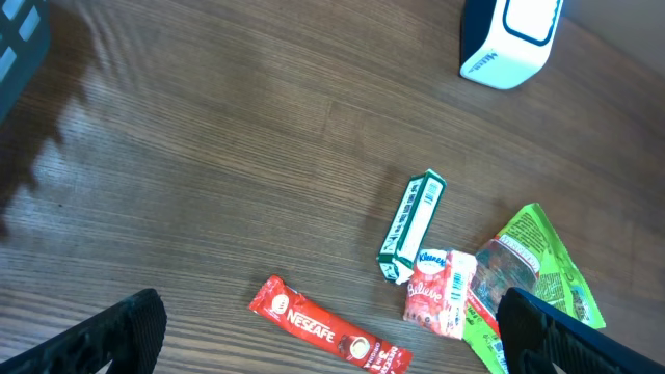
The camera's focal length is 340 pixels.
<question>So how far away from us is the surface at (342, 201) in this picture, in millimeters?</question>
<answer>323mm</answer>
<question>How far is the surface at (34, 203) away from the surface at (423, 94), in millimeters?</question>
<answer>365mm</answer>
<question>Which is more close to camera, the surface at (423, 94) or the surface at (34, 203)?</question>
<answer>the surface at (34, 203)</answer>
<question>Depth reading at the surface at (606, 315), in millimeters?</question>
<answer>431mm</answer>
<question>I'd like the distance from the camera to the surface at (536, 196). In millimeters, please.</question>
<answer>421mm</answer>
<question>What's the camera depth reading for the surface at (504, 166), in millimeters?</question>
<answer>408mm</answer>
